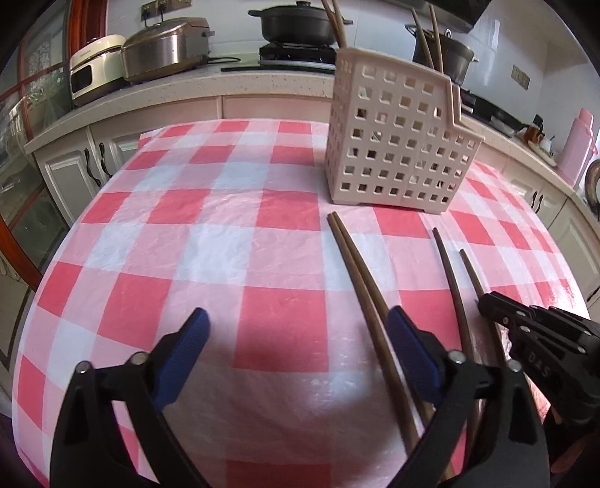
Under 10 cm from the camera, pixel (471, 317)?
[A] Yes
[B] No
[B] No
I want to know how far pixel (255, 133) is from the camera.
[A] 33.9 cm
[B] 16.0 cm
[A] 33.9 cm
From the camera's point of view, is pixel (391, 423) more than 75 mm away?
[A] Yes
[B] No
[A] Yes
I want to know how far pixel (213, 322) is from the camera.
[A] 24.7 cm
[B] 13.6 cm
[B] 13.6 cm
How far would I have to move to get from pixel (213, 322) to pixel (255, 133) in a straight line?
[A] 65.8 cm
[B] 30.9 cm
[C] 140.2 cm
[B] 30.9 cm
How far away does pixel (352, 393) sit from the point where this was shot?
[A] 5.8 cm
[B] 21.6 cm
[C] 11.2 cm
[C] 11.2 cm
